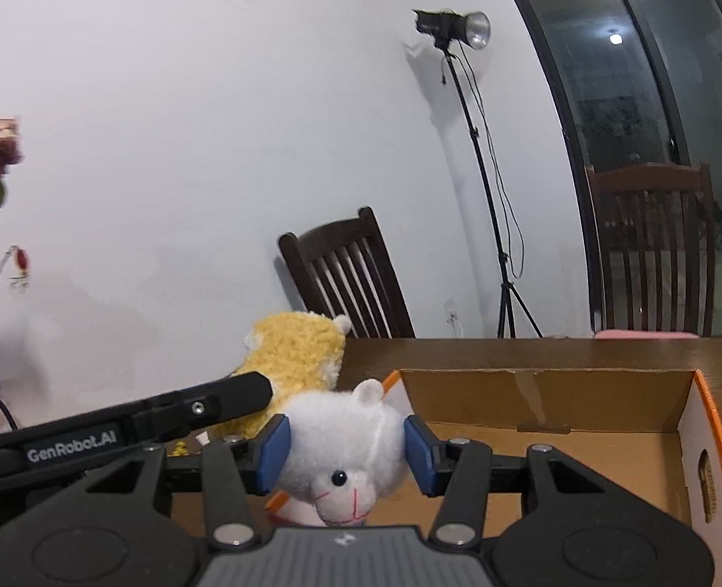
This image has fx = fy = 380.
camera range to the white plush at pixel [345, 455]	4.9 inches
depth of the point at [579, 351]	18.0 inches
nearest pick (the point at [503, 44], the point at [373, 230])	The point at [373, 230]
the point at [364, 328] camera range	40.9 inches
